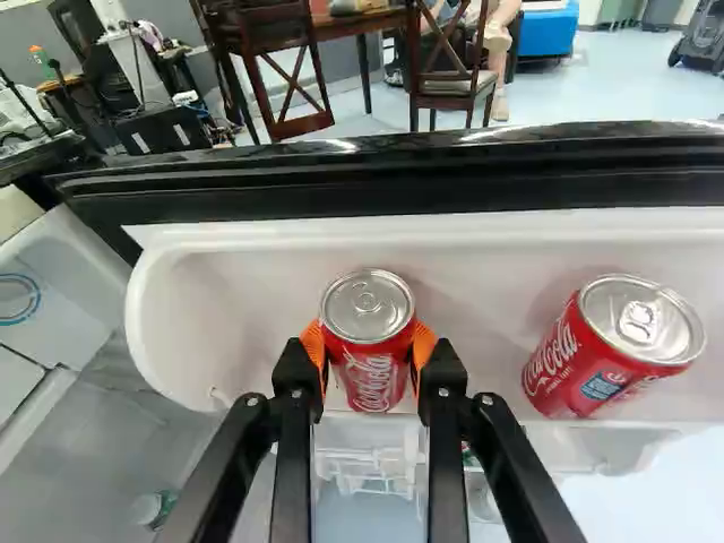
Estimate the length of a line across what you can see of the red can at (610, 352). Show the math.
True span ~ 5.8 cm
Edge pixels: (581, 288), (630, 394)
Apparent span = sqrt((630 - 581)**2 + (394 - 288)**2) = 117 px
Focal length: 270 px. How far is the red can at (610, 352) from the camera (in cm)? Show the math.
Distance = focal length * true span / apparent span = 270 * 5.8 / 117 = 13.4 cm
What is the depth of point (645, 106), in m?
2.162
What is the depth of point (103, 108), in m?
1.770
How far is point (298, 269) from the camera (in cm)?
17.3
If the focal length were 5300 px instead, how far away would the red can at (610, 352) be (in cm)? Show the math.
Distance = focal length * true span / apparent span = 5300 * 5.8 / 117 = 262.7 cm
